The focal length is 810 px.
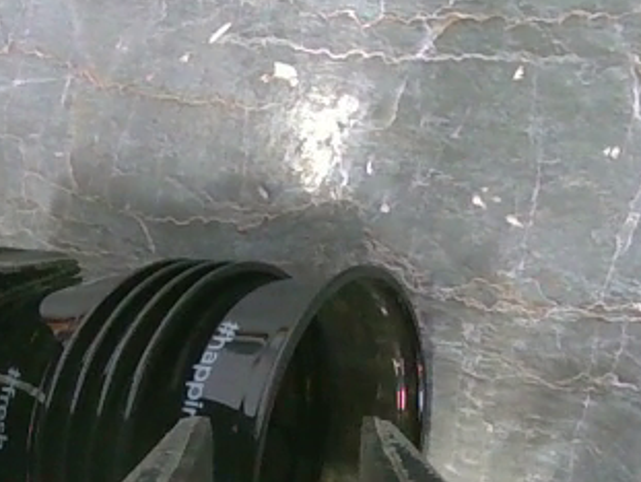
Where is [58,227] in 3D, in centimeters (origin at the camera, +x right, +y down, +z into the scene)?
(-8.5, -0.4, 26.1)

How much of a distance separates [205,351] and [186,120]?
0.318 feet

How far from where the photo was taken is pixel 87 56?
251mm

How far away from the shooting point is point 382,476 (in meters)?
0.120

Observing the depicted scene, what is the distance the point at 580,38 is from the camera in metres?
0.204

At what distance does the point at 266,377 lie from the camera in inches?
6.06

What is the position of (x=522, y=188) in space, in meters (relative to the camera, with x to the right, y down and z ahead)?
(0.052, -0.013, 0.211)

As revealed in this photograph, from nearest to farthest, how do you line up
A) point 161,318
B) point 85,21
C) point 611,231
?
point 161,318 < point 611,231 < point 85,21

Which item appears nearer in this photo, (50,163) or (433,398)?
(433,398)

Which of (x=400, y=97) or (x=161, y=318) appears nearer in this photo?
(x=161, y=318)

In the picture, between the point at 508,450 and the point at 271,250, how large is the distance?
87 mm

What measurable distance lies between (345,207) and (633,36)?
0.273 feet

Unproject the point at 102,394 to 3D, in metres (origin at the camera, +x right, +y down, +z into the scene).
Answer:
(-0.046, 0.033, 0.168)

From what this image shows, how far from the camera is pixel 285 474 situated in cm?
20.5

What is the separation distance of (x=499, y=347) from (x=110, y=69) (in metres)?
0.142

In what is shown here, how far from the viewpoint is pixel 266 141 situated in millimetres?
234

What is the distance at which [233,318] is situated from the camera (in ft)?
0.557

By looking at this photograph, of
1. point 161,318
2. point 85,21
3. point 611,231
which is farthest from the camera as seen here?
point 85,21

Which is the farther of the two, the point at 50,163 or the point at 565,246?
the point at 50,163

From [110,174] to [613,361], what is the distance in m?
0.157

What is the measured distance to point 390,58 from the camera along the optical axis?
220mm

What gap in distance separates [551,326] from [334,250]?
0.205 feet

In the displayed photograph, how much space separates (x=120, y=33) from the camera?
0.809ft
